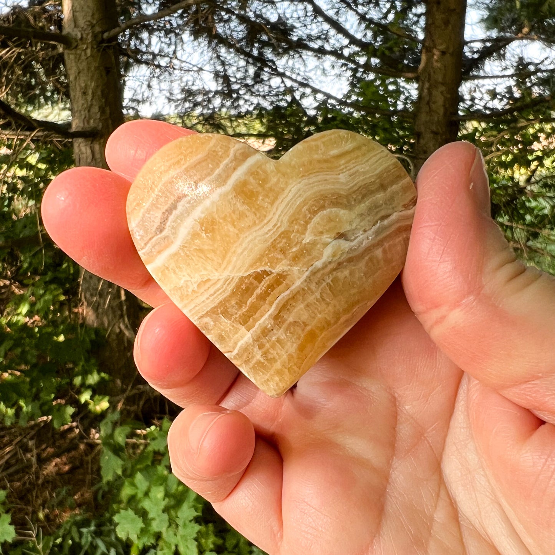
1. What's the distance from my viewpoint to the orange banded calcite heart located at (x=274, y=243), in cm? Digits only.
16.1
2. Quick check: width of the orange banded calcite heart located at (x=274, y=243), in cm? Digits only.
6.2
